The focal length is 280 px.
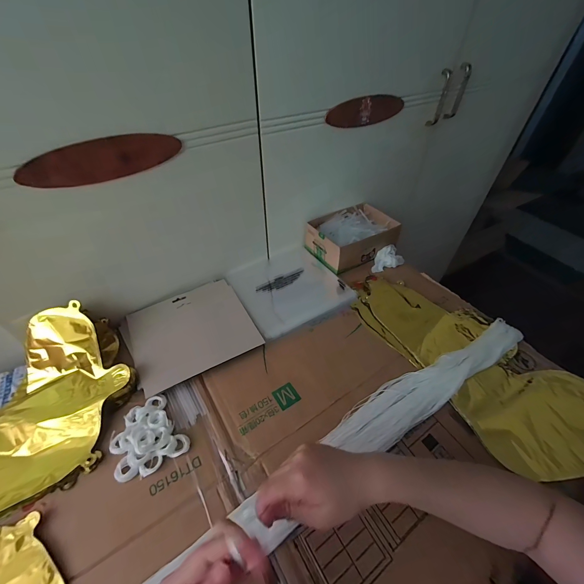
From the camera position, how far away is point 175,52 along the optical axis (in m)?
0.620

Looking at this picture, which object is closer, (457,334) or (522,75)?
(457,334)

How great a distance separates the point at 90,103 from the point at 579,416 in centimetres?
103.6

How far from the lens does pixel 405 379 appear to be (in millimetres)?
433

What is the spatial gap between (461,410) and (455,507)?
0.161 m

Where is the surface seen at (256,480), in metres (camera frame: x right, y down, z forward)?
(-0.045, 0.237, 0.350)

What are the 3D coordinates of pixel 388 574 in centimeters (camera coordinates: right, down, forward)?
(10.5, 30.6, 30.1)

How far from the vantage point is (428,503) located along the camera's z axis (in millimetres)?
287

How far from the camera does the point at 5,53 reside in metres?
0.482

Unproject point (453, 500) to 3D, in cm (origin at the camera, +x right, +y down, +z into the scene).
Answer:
(16.7, 21.6, 28.9)

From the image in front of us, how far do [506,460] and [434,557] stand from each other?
165 millimetres

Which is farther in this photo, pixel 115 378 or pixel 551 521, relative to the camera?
pixel 115 378

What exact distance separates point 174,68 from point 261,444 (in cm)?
79.4

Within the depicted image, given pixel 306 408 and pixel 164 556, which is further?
pixel 306 408

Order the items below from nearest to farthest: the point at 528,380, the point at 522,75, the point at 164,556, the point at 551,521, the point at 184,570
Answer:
the point at 184,570, the point at 551,521, the point at 164,556, the point at 528,380, the point at 522,75

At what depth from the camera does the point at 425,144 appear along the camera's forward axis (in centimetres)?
71.1

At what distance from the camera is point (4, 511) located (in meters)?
0.330

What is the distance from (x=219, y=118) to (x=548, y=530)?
88.5 cm

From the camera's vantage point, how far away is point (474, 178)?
3.555ft

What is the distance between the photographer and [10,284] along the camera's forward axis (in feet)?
1.537

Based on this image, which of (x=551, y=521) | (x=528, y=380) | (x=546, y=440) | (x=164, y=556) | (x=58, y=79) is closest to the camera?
(x=551, y=521)

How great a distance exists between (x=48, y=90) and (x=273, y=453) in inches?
29.71

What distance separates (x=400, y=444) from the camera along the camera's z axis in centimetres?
38.6
